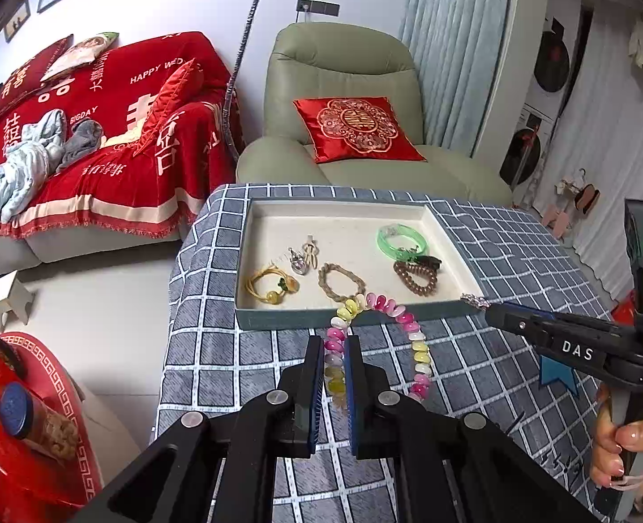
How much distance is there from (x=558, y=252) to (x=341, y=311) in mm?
633

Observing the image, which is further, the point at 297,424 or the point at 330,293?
the point at 330,293

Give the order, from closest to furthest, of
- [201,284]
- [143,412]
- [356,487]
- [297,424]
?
[297,424] < [356,487] < [201,284] < [143,412]

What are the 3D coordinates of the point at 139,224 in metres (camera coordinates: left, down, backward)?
(0.635, -0.135, -0.810)

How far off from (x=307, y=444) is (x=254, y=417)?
17 mm

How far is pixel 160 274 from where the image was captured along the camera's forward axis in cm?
103.0

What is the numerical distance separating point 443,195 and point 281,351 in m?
0.73

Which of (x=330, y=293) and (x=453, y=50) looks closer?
(x=330, y=293)

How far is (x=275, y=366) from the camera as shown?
0.806ft

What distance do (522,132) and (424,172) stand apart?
130.6cm

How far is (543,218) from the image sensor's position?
1.76 m

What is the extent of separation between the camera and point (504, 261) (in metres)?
0.41

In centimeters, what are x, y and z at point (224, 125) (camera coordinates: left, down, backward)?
(31.9, -44.3, -78.6)

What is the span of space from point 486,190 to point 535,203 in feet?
5.96

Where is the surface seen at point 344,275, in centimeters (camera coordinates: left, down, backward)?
(-2.8, 1.8, -33.9)

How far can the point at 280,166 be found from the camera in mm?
721

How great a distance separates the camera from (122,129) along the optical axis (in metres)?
1.00

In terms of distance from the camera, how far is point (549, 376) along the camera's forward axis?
24.2cm

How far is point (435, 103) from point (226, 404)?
151.4cm

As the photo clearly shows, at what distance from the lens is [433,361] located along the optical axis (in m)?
0.26

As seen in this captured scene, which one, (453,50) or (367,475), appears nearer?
(367,475)

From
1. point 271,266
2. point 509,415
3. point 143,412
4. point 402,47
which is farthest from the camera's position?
point 402,47

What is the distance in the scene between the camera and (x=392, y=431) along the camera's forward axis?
0.07 metres
